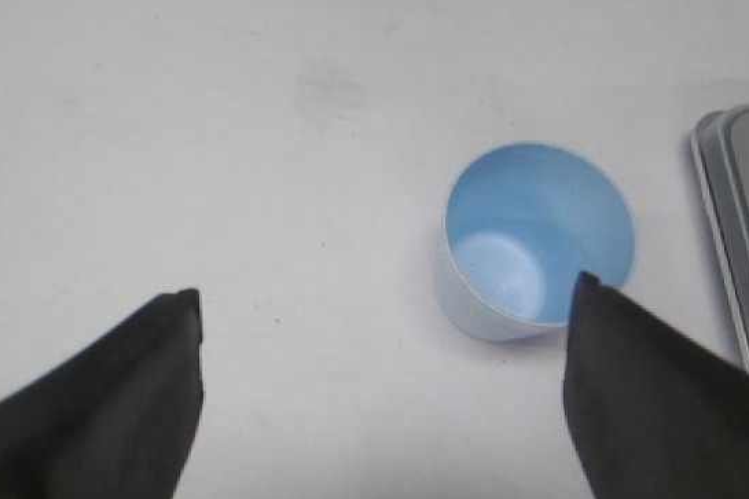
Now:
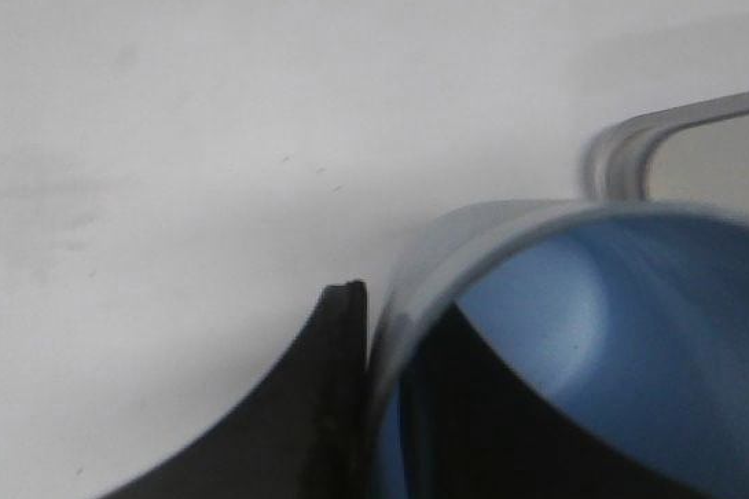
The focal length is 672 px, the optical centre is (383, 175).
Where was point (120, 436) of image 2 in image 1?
[348, 233]
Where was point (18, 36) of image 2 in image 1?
[335, 2]
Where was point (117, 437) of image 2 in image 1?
[346, 234]
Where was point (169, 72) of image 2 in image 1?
[418, 38]
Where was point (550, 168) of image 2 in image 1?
[657, 145]
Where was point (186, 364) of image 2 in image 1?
[398, 202]
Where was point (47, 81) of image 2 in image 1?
[346, 28]
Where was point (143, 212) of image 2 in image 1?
[388, 110]
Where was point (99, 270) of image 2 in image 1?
[355, 135]
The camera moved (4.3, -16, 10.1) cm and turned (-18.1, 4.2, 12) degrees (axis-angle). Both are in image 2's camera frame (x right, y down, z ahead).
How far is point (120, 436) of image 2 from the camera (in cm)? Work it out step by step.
Same point in image 1: (348, 233)
Lens distortion: small
Corrected for the turn = (348, 233) rotated by (18.1, -4.2, -12) degrees = (287, 31)
Parallax in y = 31 - 436 = -405 px
Pixels from centre = 31 - 175 = -144 px
Depth = (focal length · move down - pixels from centre · move ahead) / parallax = (672 · (-16) - (-144) · 10.1) / (-405) = (-10752 - (-1454.4)) / (-405) = -9297.6 / (-405) = 23.0 cm
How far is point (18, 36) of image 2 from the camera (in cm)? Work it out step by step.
Same point in image 1: (335, 2)
Lens distortion: small
Corrected for the turn = (335, 2) rotated by (18.1, -4.2, -12) degrees = (209, -233)
Parallax in y = -233 - 36 = -269 px
Pixels from centre = -233 - 175 = -408 px
Depth = (focal length · move down - pixels from centre · move ahead) / parallax = (672 · (-16) - (-408) · 10.1) / (-269) = (-10752 - (-4120.8)) / (-269) = -6631.2 / (-269) = 24.7 cm
